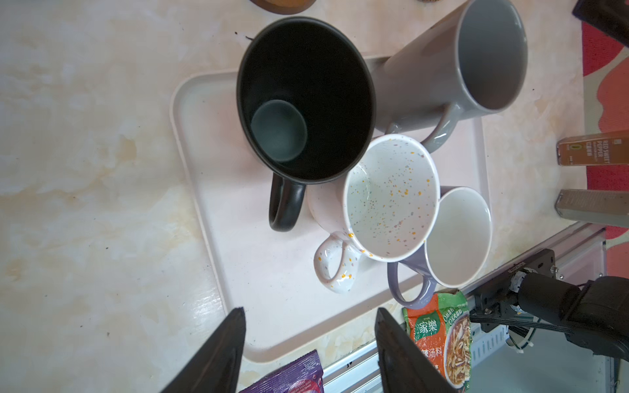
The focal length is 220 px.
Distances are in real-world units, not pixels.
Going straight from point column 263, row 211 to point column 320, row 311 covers 12.9 cm.
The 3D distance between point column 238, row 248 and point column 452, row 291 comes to 32.2 cm.
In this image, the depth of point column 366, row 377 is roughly 28.7 cm.
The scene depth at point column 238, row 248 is 22.0 cm.
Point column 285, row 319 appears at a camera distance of 24.0 cm.
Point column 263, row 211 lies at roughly 22.6 cm from the camera.
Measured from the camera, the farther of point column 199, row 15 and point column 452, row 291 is point column 452, row 291.
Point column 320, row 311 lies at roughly 25.4 cm from the camera.
